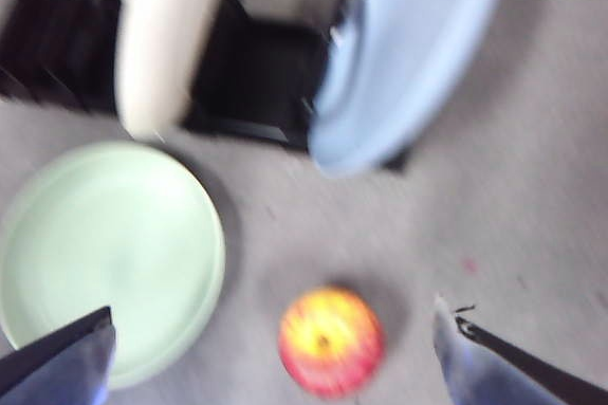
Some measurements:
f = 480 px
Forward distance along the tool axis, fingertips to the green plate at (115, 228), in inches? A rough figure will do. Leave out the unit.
11
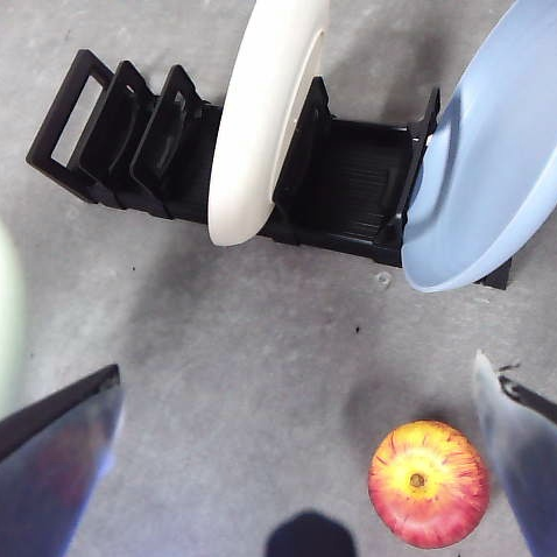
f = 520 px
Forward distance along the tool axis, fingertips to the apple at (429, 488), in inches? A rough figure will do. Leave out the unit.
5
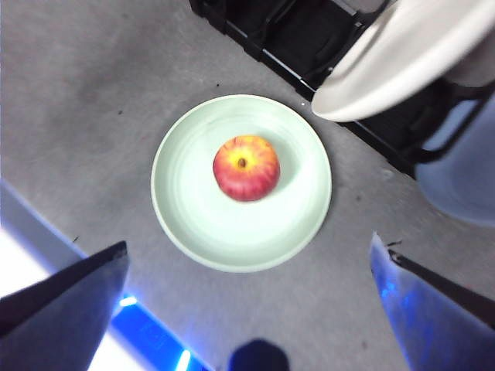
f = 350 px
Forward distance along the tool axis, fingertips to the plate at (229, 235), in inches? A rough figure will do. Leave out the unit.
9
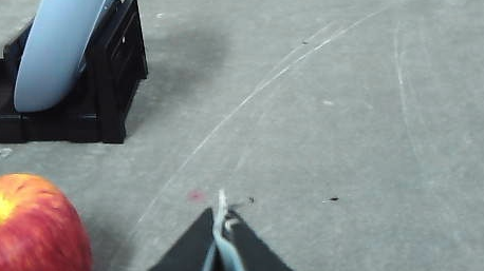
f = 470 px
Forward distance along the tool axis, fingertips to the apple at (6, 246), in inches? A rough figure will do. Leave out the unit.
2
